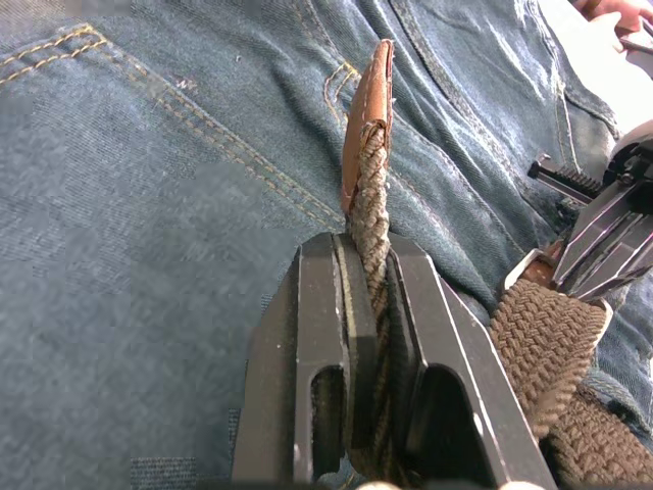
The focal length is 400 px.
Input: What's the depth of the surface at (81,334) in this frame?
Output: ~9.4 centimeters.
Input: I need to know if the surface at (180,96) is closer than 6.1 centimeters to the camera. (Y/N)
Output: N.
Input: Depth estimate for the surface at (387,59), please.
Output: ~8.6 centimeters.
Input: How far away does the surface at (434,199) sit from the point where this was shot?
Output: ~17.6 centimeters.
Input: Which is the far one, the surface at (299,280) or the surface at (279,28)?
Output: The surface at (279,28).
Input: If you stretched a string from the surface at (434,199) straight to the surface at (303,294), how long would it be?
Output: ~12.7 centimeters.
Input: Measure the straight-line distance from the surface at (279,28) to the surface at (299,280).
Output: ~15.3 centimeters.
Input: Depth estimate for the surface at (303,294), please.
Output: ~6.4 centimeters.
